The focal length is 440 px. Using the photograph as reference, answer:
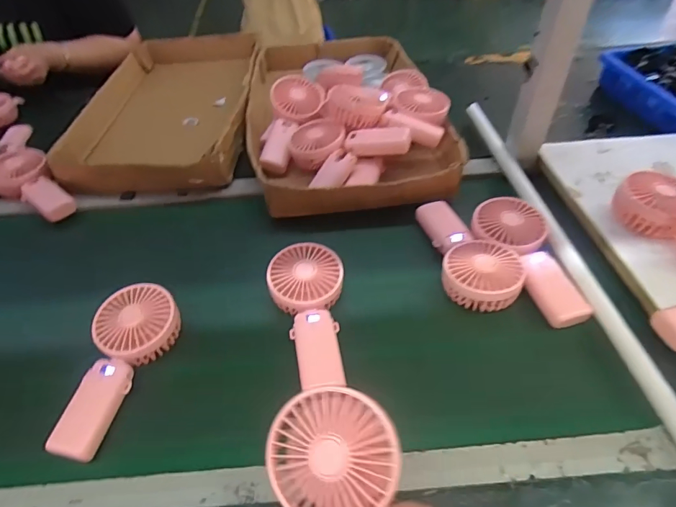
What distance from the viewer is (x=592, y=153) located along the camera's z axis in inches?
26.01

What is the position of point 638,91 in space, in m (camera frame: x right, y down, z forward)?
(0.516, -0.279, 0.776)

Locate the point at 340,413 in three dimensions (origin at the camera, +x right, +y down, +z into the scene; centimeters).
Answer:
(0.2, 10.8, 29.4)

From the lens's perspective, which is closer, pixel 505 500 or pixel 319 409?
pixel 319 409

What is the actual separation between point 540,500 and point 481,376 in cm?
16.9

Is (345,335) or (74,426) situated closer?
(74,426)

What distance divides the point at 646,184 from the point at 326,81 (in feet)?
1.76

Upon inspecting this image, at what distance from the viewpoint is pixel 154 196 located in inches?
26.77

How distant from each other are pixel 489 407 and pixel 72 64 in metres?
1.07

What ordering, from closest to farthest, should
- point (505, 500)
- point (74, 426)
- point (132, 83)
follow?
point (505, 500) < point (74, 426) < point (132, 83)

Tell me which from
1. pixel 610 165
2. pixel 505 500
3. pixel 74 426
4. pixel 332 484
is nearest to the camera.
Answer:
pixel 332 484

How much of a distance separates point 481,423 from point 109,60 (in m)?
1.10

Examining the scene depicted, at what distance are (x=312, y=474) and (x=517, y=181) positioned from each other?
507 millimetres

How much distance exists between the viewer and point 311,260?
517 millimetres

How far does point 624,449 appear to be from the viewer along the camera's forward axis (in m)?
0.40

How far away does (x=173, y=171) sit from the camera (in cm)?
62.1

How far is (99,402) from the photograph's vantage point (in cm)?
41.8

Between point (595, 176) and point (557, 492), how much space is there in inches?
17.26

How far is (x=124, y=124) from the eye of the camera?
2.561ft

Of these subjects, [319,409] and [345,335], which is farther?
[345,335]

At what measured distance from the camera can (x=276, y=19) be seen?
5.705 ft

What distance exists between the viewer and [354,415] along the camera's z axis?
11.48 inches

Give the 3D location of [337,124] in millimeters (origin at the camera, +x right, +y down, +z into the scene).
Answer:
(-2, -202, 680)
